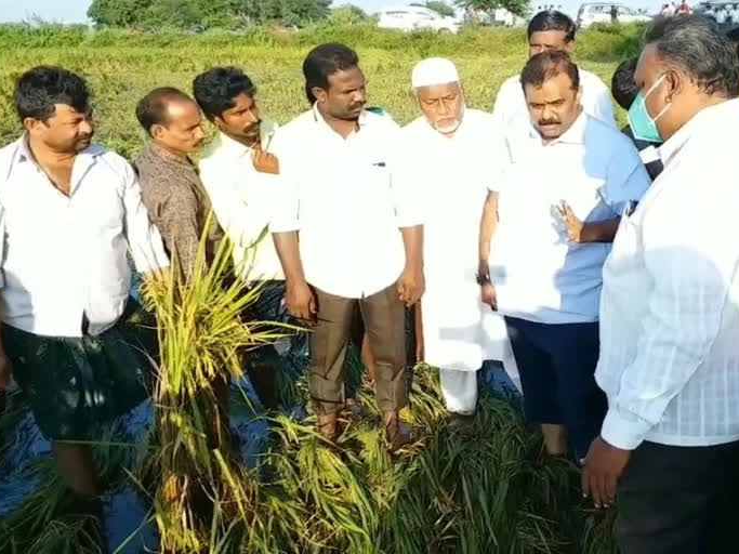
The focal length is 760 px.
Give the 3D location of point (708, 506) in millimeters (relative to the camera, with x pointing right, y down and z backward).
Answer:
(761, 517, -1692)

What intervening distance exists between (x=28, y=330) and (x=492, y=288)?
1.58m

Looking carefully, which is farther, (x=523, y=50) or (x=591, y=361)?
(x=523, y=50)

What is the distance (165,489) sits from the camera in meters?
2.27

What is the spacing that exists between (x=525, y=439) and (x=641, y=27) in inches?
1075

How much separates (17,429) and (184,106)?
173 cm

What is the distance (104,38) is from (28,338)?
2521cm

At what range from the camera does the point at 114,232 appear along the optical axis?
2539 millimetres

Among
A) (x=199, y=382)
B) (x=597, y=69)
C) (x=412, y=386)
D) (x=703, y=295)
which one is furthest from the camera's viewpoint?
(x=597, y=69)

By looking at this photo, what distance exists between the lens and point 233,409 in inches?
126

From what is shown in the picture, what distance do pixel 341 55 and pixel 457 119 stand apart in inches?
19.2

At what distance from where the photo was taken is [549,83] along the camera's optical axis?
2.32 meters

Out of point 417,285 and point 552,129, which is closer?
point 552,129

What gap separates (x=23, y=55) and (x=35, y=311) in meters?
19.7

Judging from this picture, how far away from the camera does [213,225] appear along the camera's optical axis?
9.41 feet

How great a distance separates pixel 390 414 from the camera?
9.97 ft

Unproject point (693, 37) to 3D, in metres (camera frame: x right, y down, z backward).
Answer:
(0.67, -0.50, -1.56)

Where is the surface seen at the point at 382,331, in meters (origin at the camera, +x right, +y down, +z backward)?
(0.05, 0.21, -2.93)

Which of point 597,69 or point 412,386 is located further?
point 597,69

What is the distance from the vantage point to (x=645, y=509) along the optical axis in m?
1.71

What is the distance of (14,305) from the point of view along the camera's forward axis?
8.09 ft

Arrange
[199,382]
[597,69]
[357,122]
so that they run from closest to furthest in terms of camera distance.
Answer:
[199,382], [357,122], [597,69]

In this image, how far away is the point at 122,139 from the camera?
8.88 m
